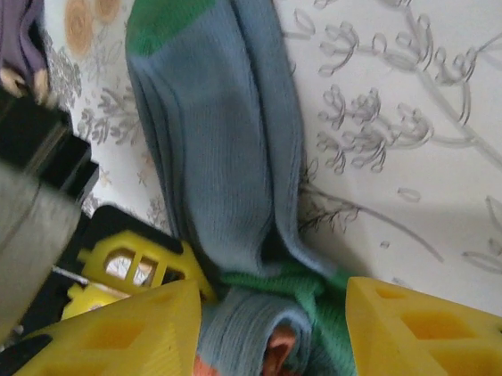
Moving the purple sock at pixel (12, 11) and the blue-grey sock at pixel (222, 109) only sideways so that one eclipses the other as seen from the camera, which does the eclipsing, the purple sock at pixel (12, 11) or the blue-grey sock at pixel (222, 109)?
Answer:
The blue-grey sock.
To drag a selection box from the center of the blue-grey sock at pixel (222, 109) to the center of the purple sock at pixel (12, 11) in top-origin pixel coordinates, would the y displacement be negative or positive?
Answer:
Negative.
Would shifting the purple sock at pixel (12, 11) a little to the right in the picture bring it closer to the blue-grey sock at pixel (222, 109) there?
Answer:
Yes.
Which direction would be a mistaken instruction for sliding from the blue-grey sock at pixel (222, 109) over to the purple sock at pixel (12, 11) in this image, left or right?
Answer:
Right.
